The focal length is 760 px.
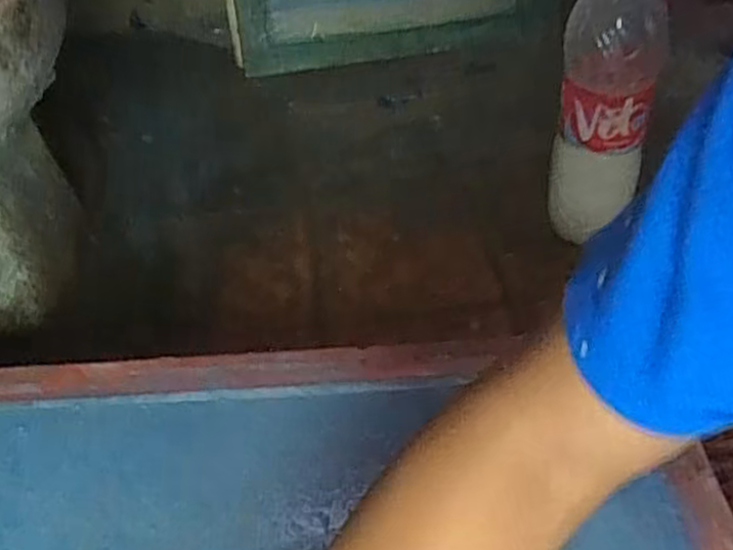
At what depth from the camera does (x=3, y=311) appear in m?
0.762

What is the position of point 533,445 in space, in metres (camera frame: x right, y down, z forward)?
(0.075, 0.076, 0.356)

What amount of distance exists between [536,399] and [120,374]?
1.308ft

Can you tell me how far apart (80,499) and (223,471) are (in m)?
0.109

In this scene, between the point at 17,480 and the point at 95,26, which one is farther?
the point at 95,26

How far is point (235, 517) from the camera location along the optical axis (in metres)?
0.543

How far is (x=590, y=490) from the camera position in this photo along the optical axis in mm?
360

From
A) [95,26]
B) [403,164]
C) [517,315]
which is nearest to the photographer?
[517,315]

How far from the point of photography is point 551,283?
81.2 cm

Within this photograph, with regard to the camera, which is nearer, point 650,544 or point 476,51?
point 650,544

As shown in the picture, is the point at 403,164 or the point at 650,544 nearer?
the point at 650,544

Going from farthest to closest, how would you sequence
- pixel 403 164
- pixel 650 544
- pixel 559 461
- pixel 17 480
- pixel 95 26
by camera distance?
pixel 403 164 → pixel 95 26 → pixel 17 480 → pixel 650 544 → pixel 559 461

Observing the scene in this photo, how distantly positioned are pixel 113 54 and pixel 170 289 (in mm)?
372

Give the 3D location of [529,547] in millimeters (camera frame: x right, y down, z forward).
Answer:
(75, 126, 367)

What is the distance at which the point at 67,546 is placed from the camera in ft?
1.755

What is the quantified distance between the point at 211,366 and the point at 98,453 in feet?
0.368

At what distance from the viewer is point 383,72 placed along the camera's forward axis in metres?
1.084

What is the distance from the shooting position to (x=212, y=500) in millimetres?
554

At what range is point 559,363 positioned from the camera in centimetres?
34.6

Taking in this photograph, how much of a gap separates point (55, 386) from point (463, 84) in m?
0.698

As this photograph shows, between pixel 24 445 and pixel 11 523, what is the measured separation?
68mm

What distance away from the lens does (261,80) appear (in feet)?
3.702

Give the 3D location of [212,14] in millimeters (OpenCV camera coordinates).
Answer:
(-265, -447, 1272)
